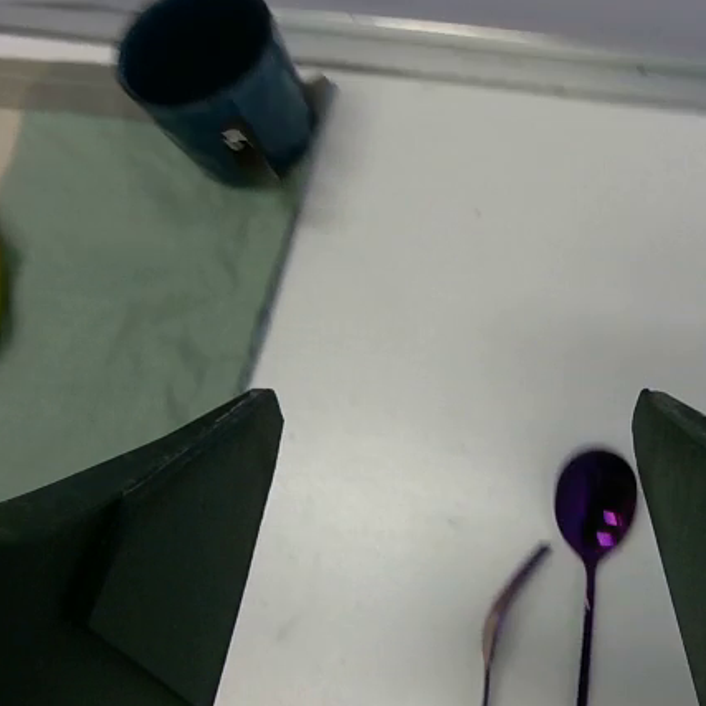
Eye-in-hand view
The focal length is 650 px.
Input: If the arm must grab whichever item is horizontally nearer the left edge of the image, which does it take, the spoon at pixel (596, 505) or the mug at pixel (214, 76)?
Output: the mug
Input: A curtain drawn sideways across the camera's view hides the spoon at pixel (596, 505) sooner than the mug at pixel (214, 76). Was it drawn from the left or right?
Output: right
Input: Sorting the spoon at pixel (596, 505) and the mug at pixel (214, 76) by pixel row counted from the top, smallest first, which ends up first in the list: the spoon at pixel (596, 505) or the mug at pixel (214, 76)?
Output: the mug
